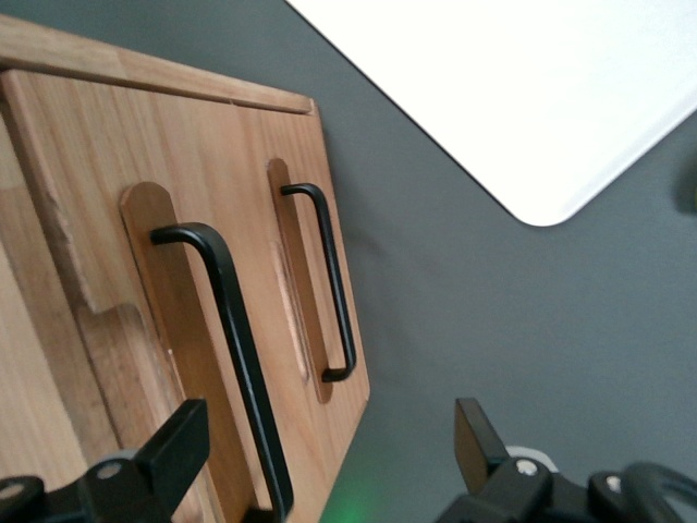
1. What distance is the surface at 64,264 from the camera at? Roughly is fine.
15 centimetres, roughly.
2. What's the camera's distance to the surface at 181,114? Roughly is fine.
Roughly 22 centimetres from the viewpoint.
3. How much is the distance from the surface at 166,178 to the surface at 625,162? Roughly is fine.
Around 37 centimetres, point to point.
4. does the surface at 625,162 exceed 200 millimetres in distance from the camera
yes
